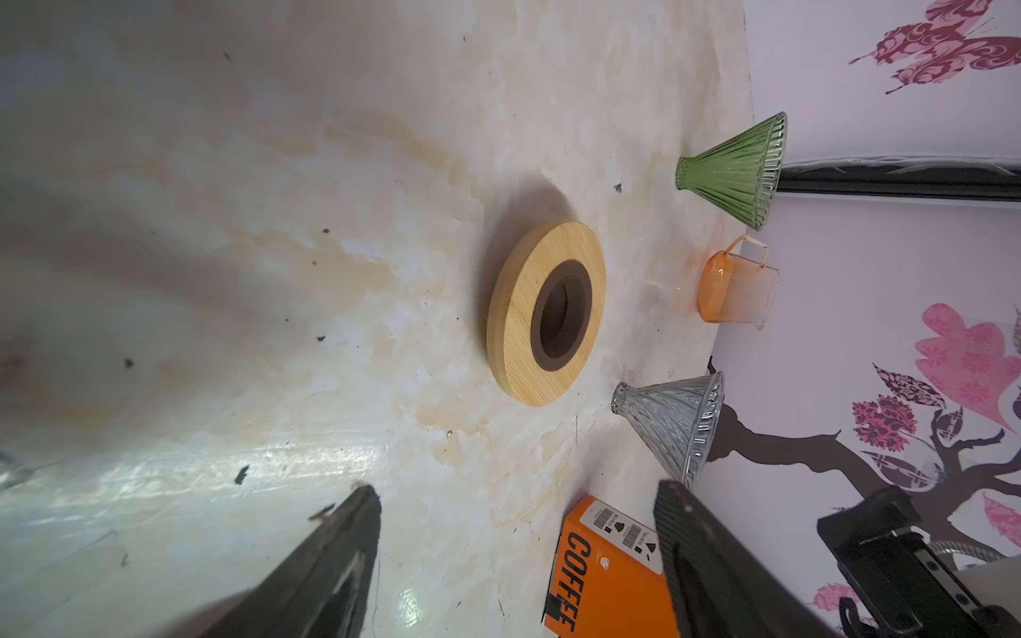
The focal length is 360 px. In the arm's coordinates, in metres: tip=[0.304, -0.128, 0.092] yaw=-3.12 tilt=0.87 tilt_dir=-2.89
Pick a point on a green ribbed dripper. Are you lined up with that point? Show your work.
Green ribbed dripper: pixel (735, 174)
Spot straight below the gripper: (359, 396)
Offset right in the image ≈ 0.318 m
Offset up in the image ≈ 0.087 m
Image right, in the arm's axes = (cos(yaw), sin(yaw)) = (cos(-3.12), sin(-3.12)) = (-1.000, -0.022)
Image up, in the arm's axes = (-sin(yaw), cos(yaw)) = (0.022, -1.000)
Move = offset right * image right + offset up * image up = 0.318 * (-1.000, -0.022) + 0.087 * (0.022, -1.000) = (-0.316, -0.094) m
Target = tip + move = (0.304, -0.128) + (-0.316, -0.094) = (-0.012, -0.222) m
Distance to move = sqrt((-0.316)^2 + (-0.094)^2) = 0.330 m
Lined up (within 0.02 m)? 0.330 >= 0.02, so no
